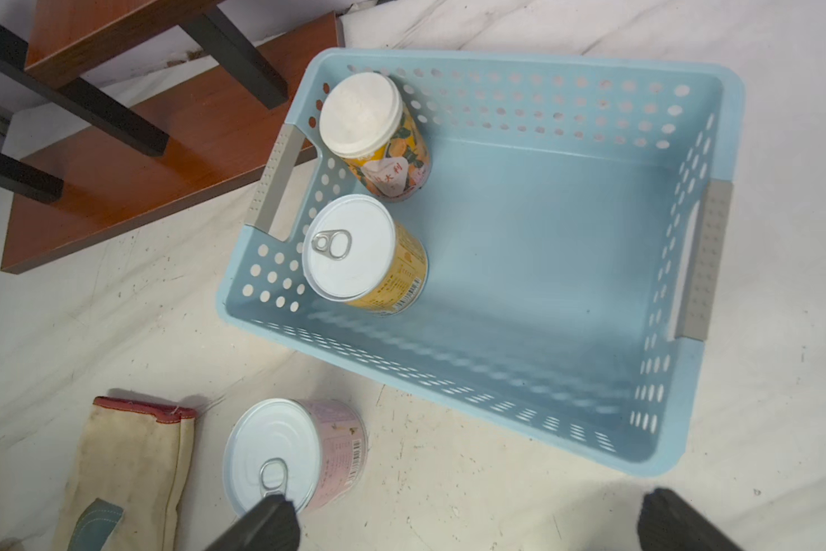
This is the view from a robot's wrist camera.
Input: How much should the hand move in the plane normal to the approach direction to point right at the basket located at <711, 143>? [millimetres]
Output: Right 135 millimetres and up 66 millimetres
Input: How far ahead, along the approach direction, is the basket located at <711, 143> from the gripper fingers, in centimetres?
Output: Around 16.0 centimetres
